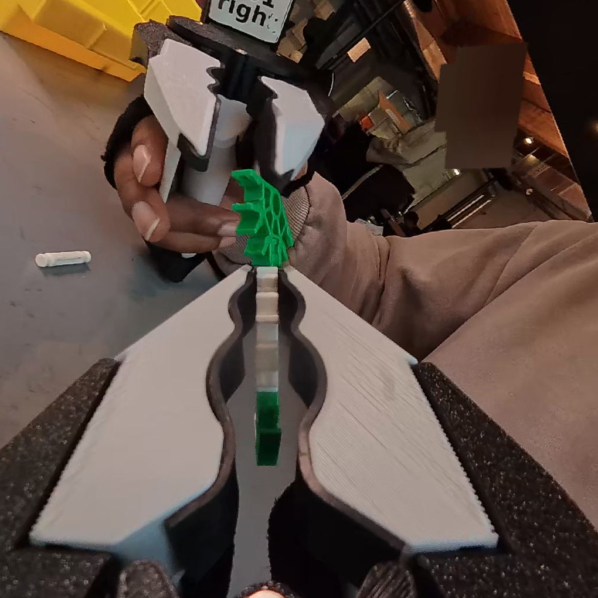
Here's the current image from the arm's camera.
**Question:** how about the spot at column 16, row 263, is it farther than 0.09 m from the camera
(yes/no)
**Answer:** Yes.

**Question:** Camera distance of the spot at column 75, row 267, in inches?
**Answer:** It's about 9.3 in away.

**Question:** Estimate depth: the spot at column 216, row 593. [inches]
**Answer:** I'd say 7.1 in.

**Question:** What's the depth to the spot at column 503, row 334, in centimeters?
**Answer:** Roughly 35.8 cm.

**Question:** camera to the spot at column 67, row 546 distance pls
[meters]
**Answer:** Estimated at 0.060 m.

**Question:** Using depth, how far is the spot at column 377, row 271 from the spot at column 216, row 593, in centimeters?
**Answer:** It comes to 31.3 cm.

